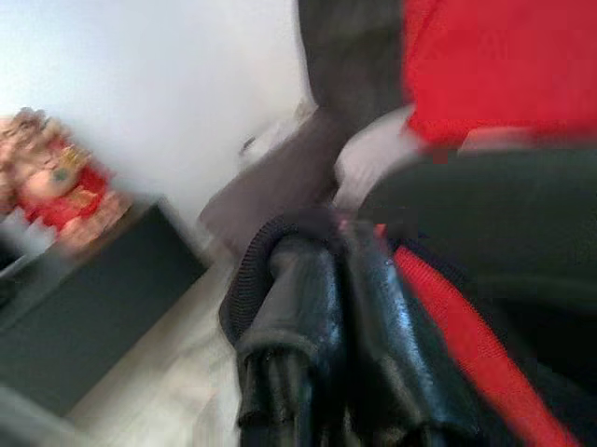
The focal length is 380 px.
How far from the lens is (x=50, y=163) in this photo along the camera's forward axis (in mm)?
1108

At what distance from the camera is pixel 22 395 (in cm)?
76.7

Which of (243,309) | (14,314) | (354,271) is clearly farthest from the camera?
(14,314)

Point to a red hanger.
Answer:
(466, 335)

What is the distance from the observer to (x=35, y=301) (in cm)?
85.5

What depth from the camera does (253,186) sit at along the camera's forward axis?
923 millimetres

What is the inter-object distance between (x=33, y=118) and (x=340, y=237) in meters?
1.337

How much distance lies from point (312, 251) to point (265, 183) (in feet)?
2.786

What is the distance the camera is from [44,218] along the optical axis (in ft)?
3.663

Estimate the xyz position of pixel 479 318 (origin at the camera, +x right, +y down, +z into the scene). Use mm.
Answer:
(46, 25, 96)

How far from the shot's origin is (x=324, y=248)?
8.9 centimetres

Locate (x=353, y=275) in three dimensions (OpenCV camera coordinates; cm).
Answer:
(1.0, 1.0, 7.0)

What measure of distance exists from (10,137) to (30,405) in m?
0.713

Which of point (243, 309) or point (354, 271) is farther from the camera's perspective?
point (243, 309)

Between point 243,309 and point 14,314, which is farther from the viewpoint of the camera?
point 14,314

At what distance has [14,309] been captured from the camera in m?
0.846

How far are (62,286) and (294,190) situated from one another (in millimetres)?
617

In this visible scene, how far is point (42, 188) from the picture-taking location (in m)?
1.089
